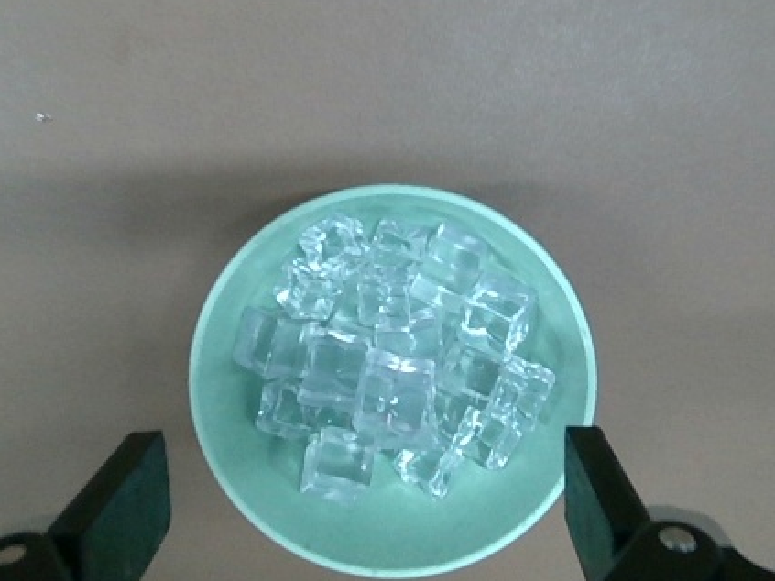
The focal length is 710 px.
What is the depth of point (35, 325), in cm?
28.8
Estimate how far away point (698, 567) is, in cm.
9.9
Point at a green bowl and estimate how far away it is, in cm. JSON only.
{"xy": [398, 534], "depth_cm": 25.8}
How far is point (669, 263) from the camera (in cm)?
28.4
